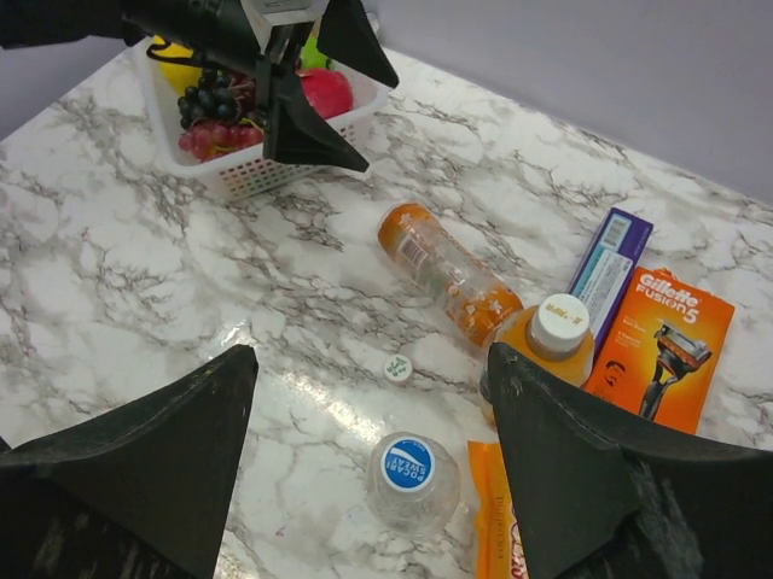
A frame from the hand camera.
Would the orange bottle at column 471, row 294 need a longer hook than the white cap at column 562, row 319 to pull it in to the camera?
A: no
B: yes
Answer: B
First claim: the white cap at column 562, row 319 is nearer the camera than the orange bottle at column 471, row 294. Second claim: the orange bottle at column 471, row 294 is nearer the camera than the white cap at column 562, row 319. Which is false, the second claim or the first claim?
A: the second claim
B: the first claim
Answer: A
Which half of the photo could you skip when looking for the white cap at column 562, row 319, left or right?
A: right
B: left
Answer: B
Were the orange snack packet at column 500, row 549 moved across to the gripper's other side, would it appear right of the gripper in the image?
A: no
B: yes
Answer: A
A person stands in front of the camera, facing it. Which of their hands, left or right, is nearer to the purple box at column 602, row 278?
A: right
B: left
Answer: B
